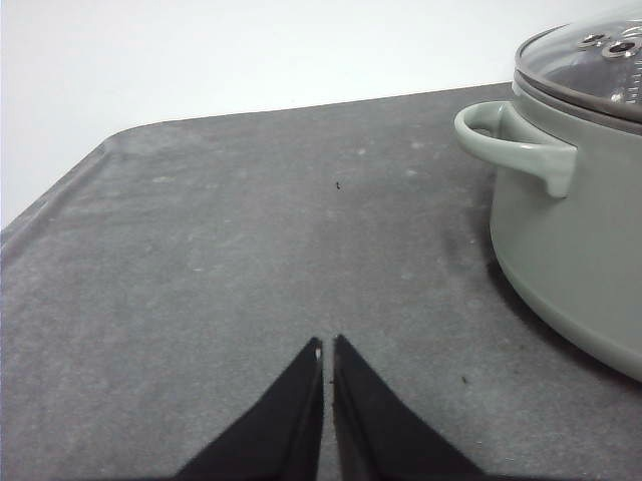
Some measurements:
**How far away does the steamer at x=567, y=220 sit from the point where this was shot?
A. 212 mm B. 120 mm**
A.

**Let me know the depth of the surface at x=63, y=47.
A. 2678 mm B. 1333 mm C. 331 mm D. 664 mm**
D.

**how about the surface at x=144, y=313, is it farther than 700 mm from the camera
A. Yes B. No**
B.

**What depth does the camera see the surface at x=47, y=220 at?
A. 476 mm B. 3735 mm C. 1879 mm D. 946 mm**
A.

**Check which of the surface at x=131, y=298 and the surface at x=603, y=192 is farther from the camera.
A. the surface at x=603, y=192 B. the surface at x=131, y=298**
B.

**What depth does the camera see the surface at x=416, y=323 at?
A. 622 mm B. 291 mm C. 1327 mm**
B.

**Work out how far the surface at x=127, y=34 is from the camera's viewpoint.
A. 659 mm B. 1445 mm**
A.

